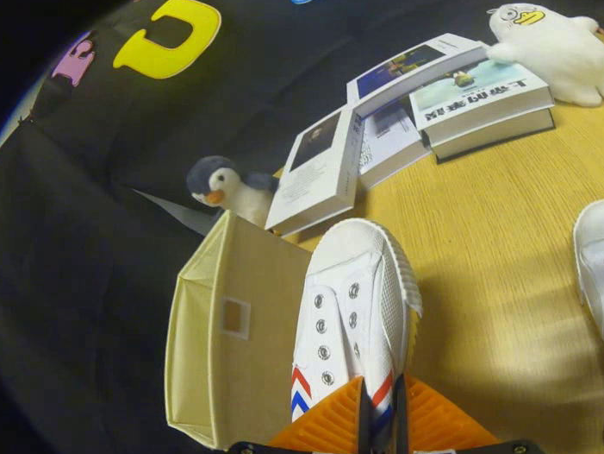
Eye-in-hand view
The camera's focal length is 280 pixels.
The image puts the spot at x=508, y=173 at a depth of 0.25 m.
The storage box seen at x=228, y=336 lies at roughly 0.22 m from the camera.
Seen from the camera, the spot at x=323, y=70 lies at a depth of 0.63 m.
In camera coordinates, the spot at x=184, y=227 has a depth of 1.11 m.
From the look of it, the spot at x=538, y=353 is 0.15 m from the camera.
Going straight from the spot at x=227, y=114 to the spot at x=536, y=78 covers 0.75 m.
In the depth comparison of the spot at x=227, y=114 and the spot at x=536, y=78, the closer one is the spot at x=536, y=78.
